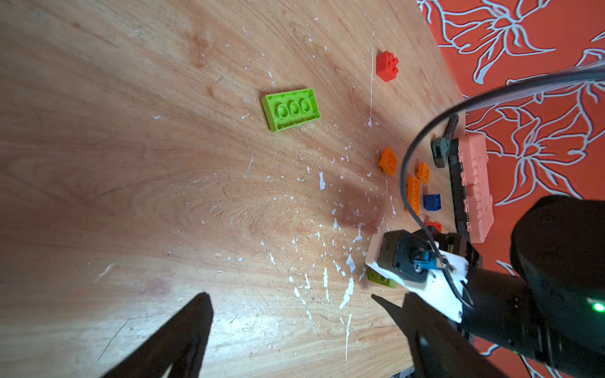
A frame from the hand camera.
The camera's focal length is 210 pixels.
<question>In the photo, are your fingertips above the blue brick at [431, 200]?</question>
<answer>no</answer>
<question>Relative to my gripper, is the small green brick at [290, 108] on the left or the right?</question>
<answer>left</answer>
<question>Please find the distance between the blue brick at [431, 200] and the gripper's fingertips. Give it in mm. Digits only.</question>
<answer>431</answer>
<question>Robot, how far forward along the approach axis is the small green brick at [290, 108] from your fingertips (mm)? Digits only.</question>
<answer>158</answer>
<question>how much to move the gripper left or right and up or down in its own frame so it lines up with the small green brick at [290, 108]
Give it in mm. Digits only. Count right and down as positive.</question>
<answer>(-15, -55)</answer>
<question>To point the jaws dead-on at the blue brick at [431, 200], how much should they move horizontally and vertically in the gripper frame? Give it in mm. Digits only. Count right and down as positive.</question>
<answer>(261, 140)</answer>
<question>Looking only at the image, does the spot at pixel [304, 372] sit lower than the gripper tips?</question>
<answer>yes</answer>
